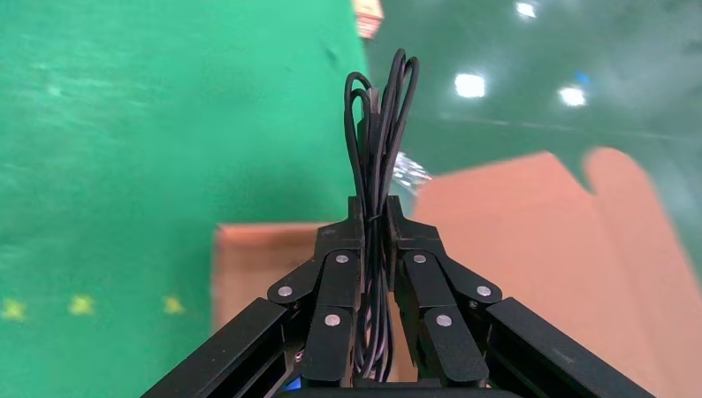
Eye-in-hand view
which farther pixel (69, 383) vs pixel (292, 223) = pixel (292, 223)
pixel (263, 82) camera distance = 0.490 m
spatial distance pixel (69, 383) to pixel (324, 182) = 0.301 m
Euclidean distance pixel (232, 133) to pixel (176, 177) = 0.082 m
pixel (176, 177) distance from lens = 0.393 m
